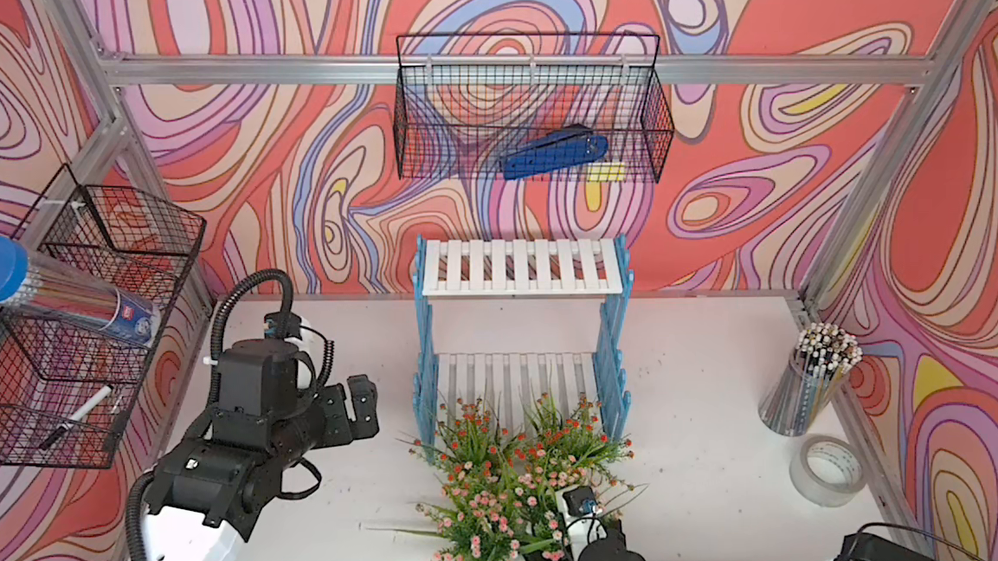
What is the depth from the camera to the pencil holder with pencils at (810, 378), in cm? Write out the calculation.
Edges: (777, 427), (842, 330)
Real size ~ 18.6 cm
Size in pixels = sqrt((842 - 777)**2 + (427 - 330)**2) = 117 px
Focal length ~ 630 px
Distance from the camera = focal length * real size / size in pixels = 630 * 18.6 / 117 = 100.2 cm
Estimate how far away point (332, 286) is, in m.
1.23
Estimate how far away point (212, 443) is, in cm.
54.1
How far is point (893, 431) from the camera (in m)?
1.03
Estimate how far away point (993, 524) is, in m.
0.83
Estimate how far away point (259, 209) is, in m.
1.11
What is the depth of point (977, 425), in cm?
84.9
